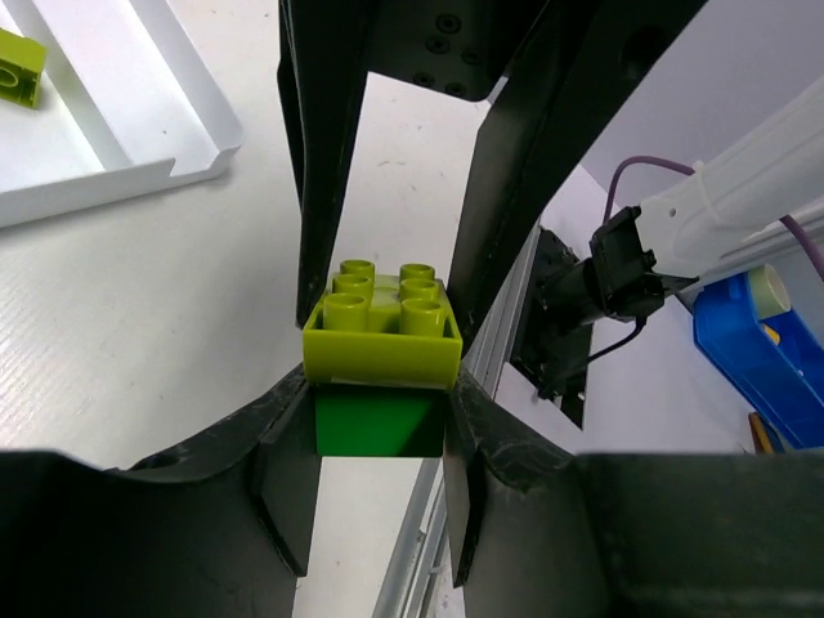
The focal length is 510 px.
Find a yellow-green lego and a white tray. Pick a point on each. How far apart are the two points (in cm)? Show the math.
Yellow-green lego: at (21, 54), depth ≈ 26.3 cm
White tray: at (133, 119), depth ≈ 32.5 cm
Offset across the image ≈ 2.7 cm
Depth offset = 32.5 - 26.3 = 6.2 cm
Total distance = √(offset across the image² + depth offset²) = √(2.7² + 6.2²) = 6.8 cm
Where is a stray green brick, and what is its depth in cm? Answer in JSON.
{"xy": [362, 421], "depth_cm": 11.9}
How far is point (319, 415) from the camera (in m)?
0.119
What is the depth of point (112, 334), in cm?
27.6
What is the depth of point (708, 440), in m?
0.695
